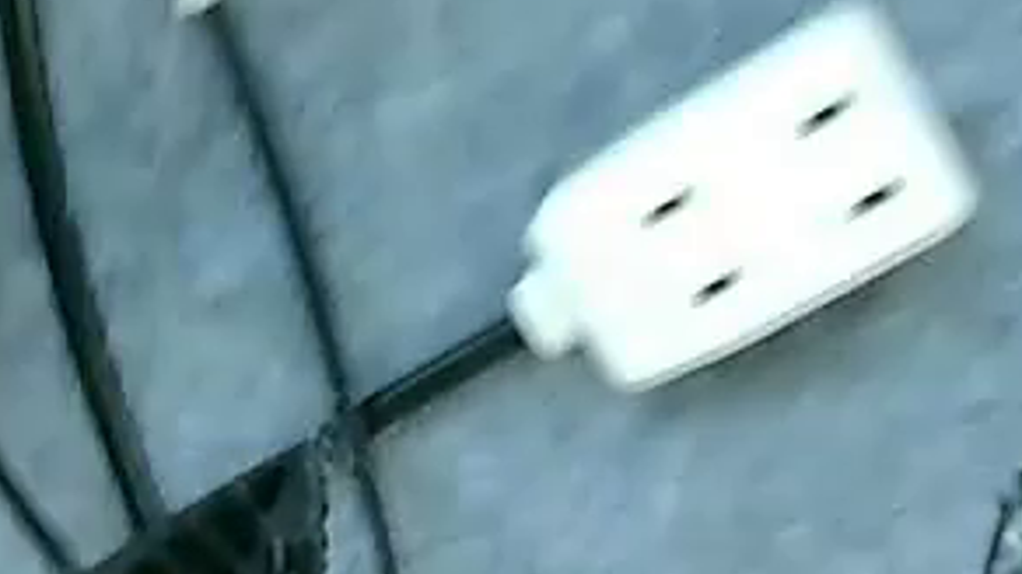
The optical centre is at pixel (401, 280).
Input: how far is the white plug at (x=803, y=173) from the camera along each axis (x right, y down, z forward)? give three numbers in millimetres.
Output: (53, -16, 207)
